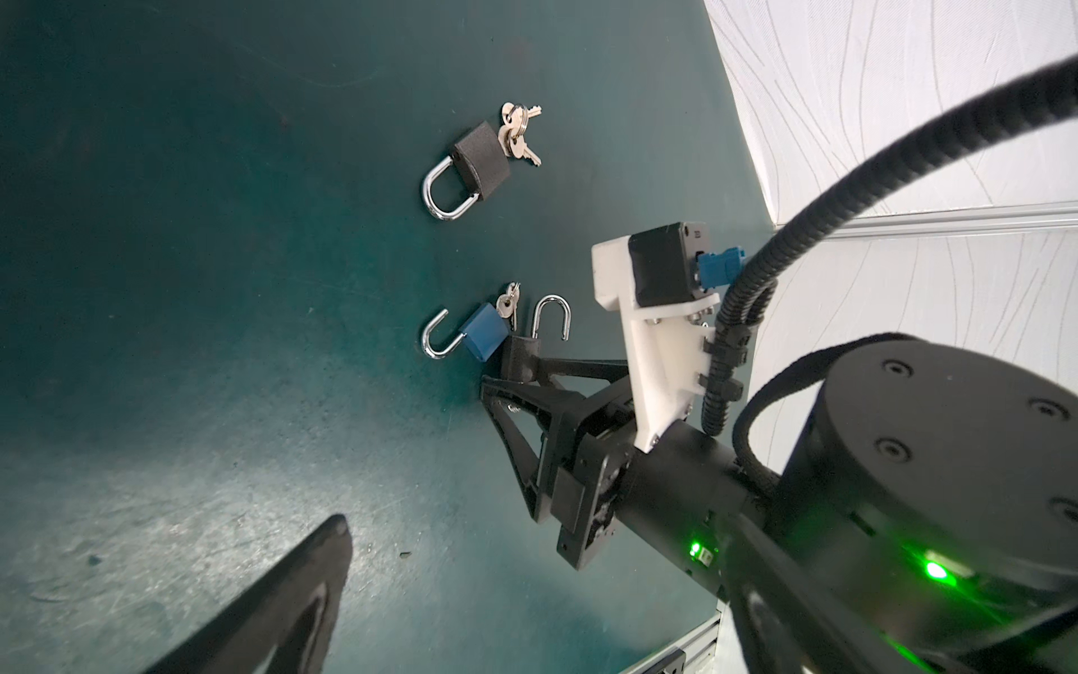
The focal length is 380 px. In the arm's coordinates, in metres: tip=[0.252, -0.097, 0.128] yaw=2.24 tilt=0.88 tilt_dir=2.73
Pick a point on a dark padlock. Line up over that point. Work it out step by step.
Dark padlock: at (480, 162)
Going straight down, the gripper lands at: (334, 422)
Error right in the picture: about 0.079 m
Error up in the picture: about 0.124 m
Picture right, in the arm's axes = (cos(yaw), sin(yaw)) = (cos(2.24), sin(2.24)) = (-0.620, 0.784)
Picture up, in the arm's axes = (-sin(yaw), cos(yaw)) = (-0.784, -0.620)
Move = error right * picture right + error up * picture up = 0.079 * (-0.620, 0.784) + 0.124 * (-0.784, -0.620) = (-0.146, -0.015) m
New position = tip + move = (0.252, -0.097) + (-0.146, -0.015) = (0.106, -0.112) m
Distance to move = sqrt((-0.146)^2 + (-0.015)^2) = 0.147 m
Lined up before the move (within 0.02 m)? 0.147 >= 0.02, so no
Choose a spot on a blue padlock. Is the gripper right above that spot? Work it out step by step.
Blue padlock: at (484, 331)
Going straight down, the gripper lands at: (334, 422)
Error right in the picture: about 0.082 m
Error up in the picture: about 0.035 m
Picture right, in the arm's axes = (cos(yaw), sin(yaw)) = (cos(2.24), sin(2.24)) = (-0.620, 0.784)
Picture up, in the arm's axes = (-sin(yaw), cos(yaw)) = (-0.784, -0.620)
Move = error right * picture right + error up * picture up = 0.082 * (-0.620, 0.784) + 0.035 * (-0.784, -0.620) = (-0.078, 0.043) m
New position = tip + move = (0.252, -0.097) + (-0.078, 0.043) = (0.174, -0.054) m
Distance to move = sqrt((-0.078)^2 + 0.043^2) = 0.089 m
Lined up (within 0.02 m)? 0.089 >= 0.02, so no
